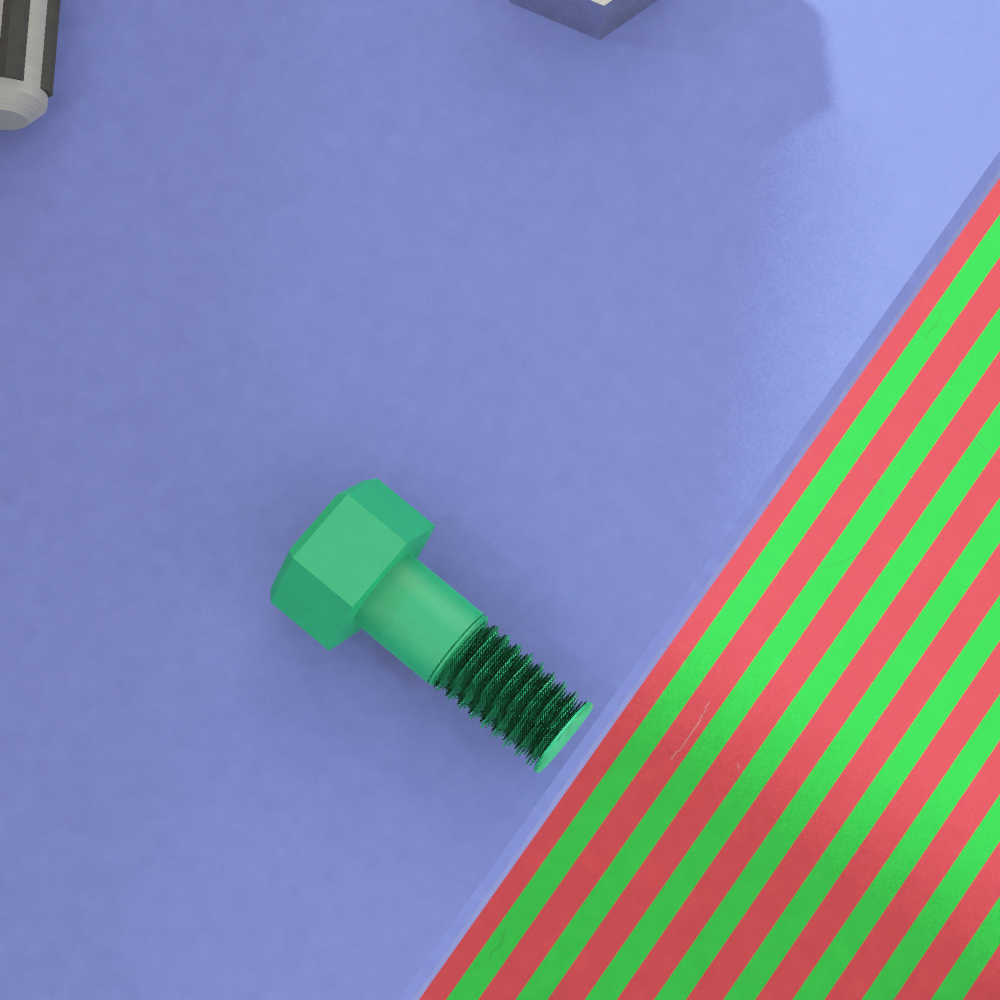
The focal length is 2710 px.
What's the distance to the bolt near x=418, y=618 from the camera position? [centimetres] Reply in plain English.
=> The camera sees the bolt near x=418, y=618 at a depth of 46.5 centimeters.
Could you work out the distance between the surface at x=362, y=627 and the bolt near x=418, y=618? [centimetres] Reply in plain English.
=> From the surface at x=362, y=627 to the bolt near x=418, y=618 it is 1.2 centimeters.
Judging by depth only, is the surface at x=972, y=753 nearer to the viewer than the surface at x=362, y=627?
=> No
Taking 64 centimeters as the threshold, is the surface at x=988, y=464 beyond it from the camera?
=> Yes
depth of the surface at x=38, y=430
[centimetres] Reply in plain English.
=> Looking through the camera, the surface at x=38, y=430 is about 49.2 centimeters away.
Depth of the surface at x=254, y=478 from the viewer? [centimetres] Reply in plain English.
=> The camera is separated from the surface at x=254, y=478 by 49.0 centimeters.
